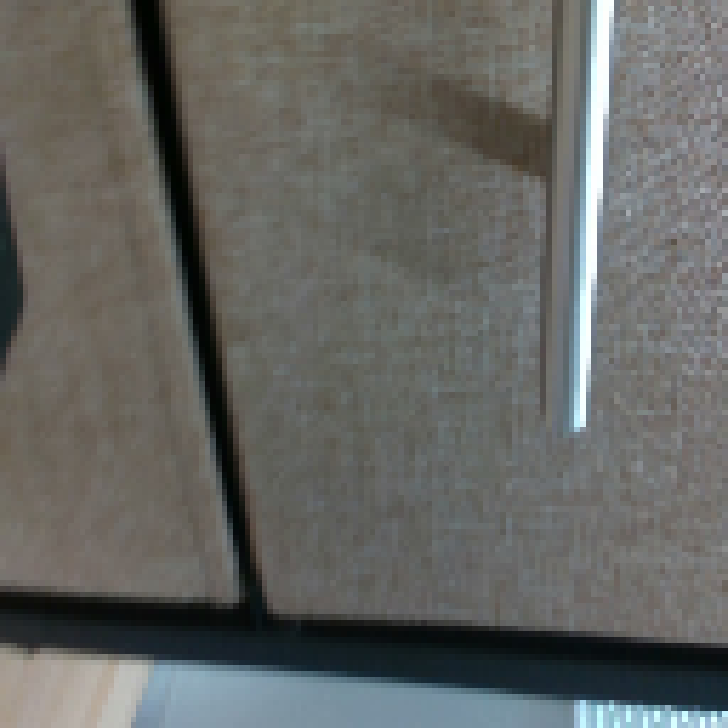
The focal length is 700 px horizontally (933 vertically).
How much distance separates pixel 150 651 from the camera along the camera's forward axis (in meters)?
0.27

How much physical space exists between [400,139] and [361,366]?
0.175 feet

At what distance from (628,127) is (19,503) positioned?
0.22 metres

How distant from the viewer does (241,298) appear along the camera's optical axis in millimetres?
199

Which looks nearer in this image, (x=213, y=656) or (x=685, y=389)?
(x=685, y=389)

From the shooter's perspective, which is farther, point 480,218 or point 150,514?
point 150,514

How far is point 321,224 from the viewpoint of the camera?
0.18 meters

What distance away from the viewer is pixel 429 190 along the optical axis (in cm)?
17.5

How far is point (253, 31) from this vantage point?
0.541ft

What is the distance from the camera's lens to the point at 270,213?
0.18 metres

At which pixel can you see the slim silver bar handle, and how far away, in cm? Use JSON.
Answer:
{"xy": [577, 213], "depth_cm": 15.3}

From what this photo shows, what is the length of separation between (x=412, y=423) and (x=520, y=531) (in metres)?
0.04

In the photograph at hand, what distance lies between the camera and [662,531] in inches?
8.29

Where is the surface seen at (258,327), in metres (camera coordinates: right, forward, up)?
(-0.031, 0.202, 0.008)

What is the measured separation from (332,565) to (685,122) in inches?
5.88

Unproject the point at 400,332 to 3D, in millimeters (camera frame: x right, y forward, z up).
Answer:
(10, 195, 6)

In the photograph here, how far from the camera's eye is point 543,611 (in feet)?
0.77
